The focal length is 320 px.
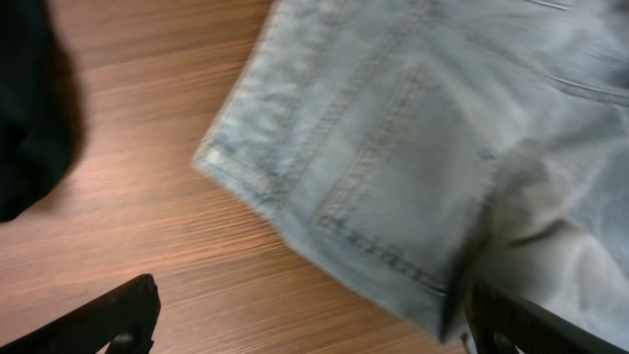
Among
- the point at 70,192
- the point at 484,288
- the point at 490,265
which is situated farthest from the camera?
the point at 490,265

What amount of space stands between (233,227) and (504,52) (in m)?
0.25

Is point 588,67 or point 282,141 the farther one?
point 588,67

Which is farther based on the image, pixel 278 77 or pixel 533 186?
pixel 533 186

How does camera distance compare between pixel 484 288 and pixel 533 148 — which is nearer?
pixel 484 288

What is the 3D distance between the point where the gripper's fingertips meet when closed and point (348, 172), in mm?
145

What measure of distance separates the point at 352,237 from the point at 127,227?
0.15 metres

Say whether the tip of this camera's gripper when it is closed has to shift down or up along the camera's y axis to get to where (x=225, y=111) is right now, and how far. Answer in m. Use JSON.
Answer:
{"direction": "up", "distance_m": 0.078}

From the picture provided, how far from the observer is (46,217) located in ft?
0.65

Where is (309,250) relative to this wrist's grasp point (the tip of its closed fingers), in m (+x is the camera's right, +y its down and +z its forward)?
(-0.003, 0.019, 0.136)

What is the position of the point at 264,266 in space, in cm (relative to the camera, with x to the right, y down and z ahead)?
(-3.6, 6.3, 22.6)

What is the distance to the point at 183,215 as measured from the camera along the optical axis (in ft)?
0.70

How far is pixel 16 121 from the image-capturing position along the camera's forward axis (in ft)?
0.57

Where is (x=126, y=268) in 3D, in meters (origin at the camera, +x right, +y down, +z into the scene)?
(-0.124, 0.060, 0.208)

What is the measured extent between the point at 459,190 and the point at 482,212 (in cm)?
2.8

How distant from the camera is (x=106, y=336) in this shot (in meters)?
0.07

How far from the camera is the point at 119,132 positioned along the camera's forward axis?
20.2 centimetres

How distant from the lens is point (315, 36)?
22.1 centimetres

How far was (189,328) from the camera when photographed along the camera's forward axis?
21.9 centimetres

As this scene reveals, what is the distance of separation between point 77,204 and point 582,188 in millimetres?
385

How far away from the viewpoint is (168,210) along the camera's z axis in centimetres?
21.1

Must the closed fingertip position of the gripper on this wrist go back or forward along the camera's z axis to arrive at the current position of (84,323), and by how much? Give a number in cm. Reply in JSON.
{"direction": "back", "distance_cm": 3.0}

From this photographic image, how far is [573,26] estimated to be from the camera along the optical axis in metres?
0.26

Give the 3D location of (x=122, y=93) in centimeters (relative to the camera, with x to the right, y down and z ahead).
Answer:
(-12.3, -5.3, 20.1)

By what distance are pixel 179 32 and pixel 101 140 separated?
85 millimetres

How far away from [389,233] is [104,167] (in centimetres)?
20.1

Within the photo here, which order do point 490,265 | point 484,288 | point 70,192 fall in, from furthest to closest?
point 490,265 > point 70,192 > point 484,288
